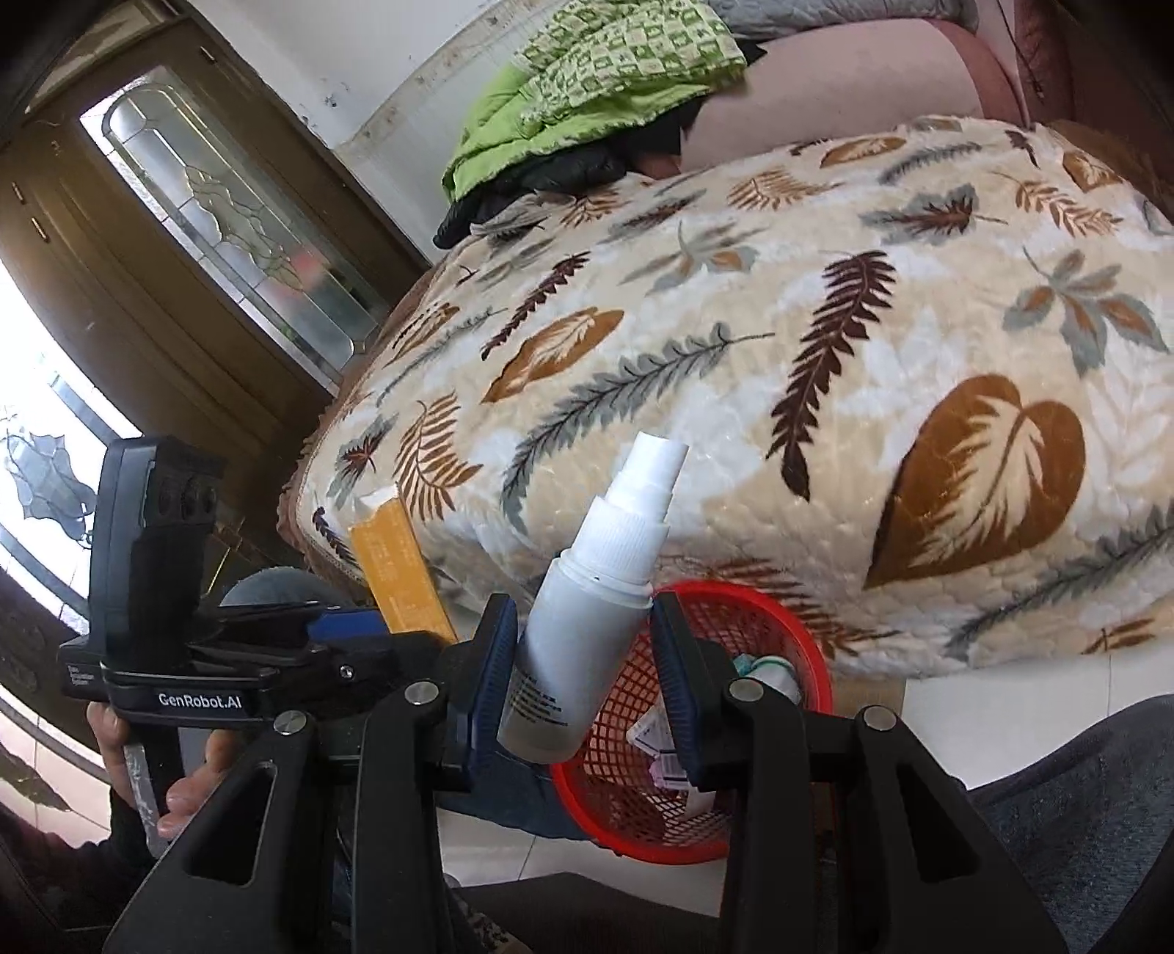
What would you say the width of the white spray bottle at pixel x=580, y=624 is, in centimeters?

approx. 2.9 centimeters

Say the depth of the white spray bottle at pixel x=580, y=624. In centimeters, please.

approx. 10.8 centimeters

